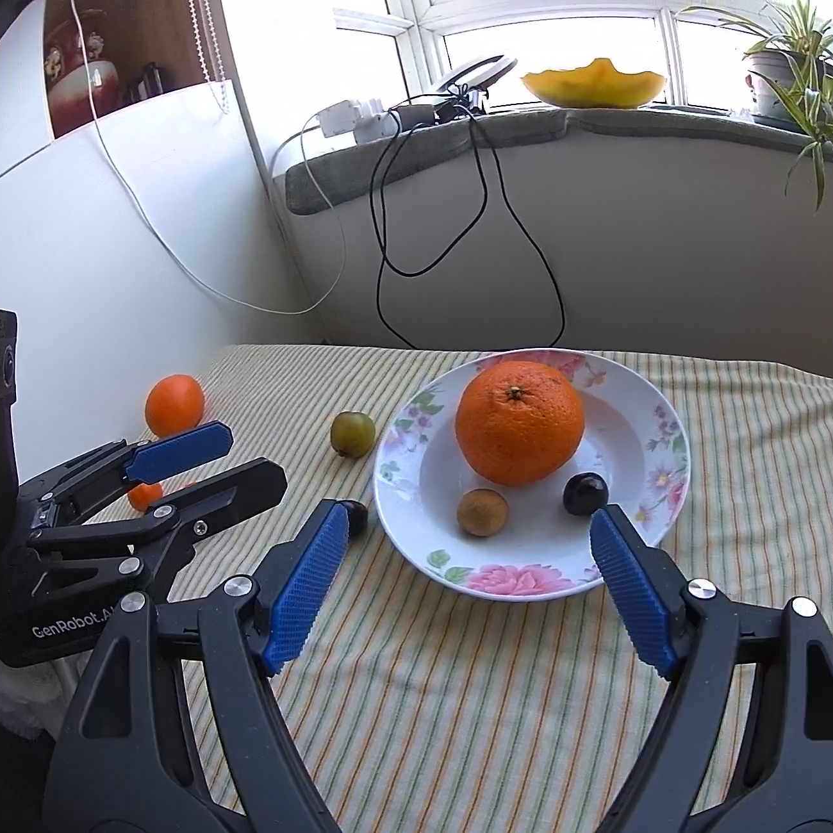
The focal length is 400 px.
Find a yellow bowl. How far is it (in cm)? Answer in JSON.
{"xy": [592, 84], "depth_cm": 30.5}
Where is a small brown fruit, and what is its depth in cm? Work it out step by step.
Location: (481, 513)
Edge pixels: (456, 513), (508, 513)
Size in the image = 508 - 456 = 52 px
Real size ≈ 2.7 cm
Distance from the camera = focal length * real size / size in the image = 400 * 2.7 / 52 = 20.8 cm
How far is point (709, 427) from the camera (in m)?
0.230
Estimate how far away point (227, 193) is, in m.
0.440
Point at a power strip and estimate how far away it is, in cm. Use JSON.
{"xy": [361, 119], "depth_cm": 41.9}
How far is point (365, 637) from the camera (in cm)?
17.4
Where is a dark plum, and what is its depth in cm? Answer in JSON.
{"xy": [585, 494], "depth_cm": 19.2}
